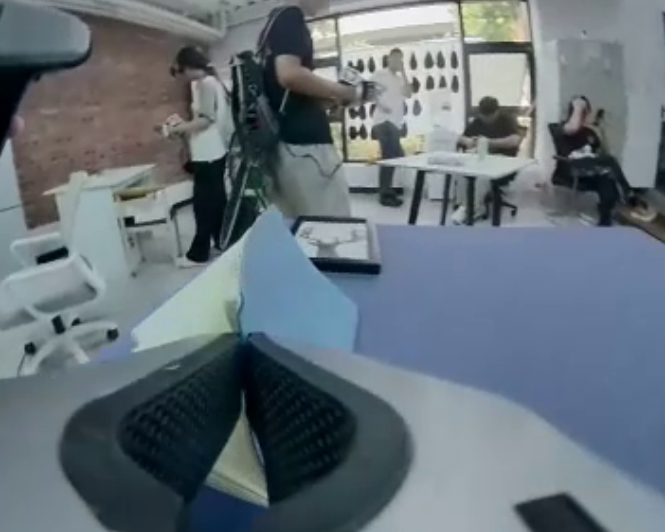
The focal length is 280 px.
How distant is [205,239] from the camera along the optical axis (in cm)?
215.4

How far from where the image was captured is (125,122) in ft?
8.193

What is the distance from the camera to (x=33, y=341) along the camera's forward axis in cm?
113.1

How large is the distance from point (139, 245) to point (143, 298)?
723mm

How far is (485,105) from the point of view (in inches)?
108.09

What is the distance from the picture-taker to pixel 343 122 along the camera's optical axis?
4.049m

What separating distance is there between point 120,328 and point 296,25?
1855mm

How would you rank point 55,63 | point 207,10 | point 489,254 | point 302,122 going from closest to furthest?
1. point 55,63
2. point 489,254
3. point 302,122
4. point 207,10

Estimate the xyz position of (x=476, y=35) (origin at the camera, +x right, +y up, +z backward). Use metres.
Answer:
(2.179, 2.900, -3.097)

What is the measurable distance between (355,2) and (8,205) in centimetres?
458.0

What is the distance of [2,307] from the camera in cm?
68.5

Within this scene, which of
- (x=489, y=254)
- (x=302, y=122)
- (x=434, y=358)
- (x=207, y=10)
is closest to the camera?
(x=434, y=358)

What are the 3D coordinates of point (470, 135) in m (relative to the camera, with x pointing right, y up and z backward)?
(1.628, 1.367, -3.032)

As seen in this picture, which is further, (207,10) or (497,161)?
(207,10)

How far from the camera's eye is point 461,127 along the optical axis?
3.773m

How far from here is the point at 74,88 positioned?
5.776 ft

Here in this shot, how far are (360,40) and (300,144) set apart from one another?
3597mm

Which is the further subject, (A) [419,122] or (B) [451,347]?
(A) [419,122]

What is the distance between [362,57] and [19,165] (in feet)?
14.715

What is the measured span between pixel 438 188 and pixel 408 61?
1.819 metres

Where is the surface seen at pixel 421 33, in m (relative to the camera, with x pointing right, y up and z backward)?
(1.436, 3.040, -3.205)

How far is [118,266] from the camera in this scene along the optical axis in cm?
180.3
